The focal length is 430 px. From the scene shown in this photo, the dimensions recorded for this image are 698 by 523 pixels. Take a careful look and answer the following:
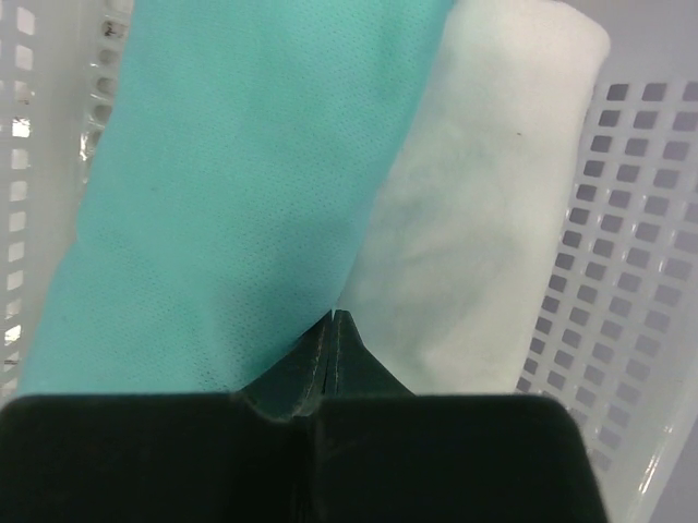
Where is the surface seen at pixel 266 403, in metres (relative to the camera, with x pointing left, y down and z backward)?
(0.015, 0.024, -0.073)

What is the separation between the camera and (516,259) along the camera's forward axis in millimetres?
170

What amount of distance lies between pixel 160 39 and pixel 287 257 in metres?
0.076

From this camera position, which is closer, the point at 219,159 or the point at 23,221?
the point at 219,159

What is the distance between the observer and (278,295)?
5.22 inches

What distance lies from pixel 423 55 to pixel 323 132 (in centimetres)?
4.1

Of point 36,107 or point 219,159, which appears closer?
point 219,159

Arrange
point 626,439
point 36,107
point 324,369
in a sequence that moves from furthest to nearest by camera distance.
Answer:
point 626,439, point 36,107, point 324,369

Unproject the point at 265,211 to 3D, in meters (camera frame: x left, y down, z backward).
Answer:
(0.026, -0.016, -0.128)

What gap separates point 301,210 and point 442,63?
0.079 meters

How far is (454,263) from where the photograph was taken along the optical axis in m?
0.170

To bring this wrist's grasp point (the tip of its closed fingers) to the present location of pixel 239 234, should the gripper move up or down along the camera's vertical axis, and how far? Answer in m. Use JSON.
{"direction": "up", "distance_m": 0.028}

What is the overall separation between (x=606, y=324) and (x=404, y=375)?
0.289 feet

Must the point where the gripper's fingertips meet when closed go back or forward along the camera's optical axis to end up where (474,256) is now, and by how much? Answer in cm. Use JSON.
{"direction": "forward", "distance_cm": 2.1}

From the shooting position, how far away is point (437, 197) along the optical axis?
165mm

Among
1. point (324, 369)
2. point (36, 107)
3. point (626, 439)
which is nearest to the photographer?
point (324, 369)

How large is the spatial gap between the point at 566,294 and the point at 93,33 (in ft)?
0.704

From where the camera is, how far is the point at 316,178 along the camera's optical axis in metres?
0.130

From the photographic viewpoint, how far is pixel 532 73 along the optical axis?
0.156 m

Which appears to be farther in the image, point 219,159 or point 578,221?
point 578,221

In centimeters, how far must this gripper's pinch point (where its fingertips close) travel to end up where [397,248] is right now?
4.1

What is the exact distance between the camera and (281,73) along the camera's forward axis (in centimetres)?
12.5

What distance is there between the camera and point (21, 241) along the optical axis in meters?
0.162

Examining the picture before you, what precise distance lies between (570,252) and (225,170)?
0.149 metres

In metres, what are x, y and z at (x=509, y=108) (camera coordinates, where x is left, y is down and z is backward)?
(-0.059, -0.058, -0.158)

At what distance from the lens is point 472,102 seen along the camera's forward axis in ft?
0.519

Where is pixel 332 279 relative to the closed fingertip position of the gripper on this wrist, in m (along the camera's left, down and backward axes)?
(0.001, -0.014, 0.008)
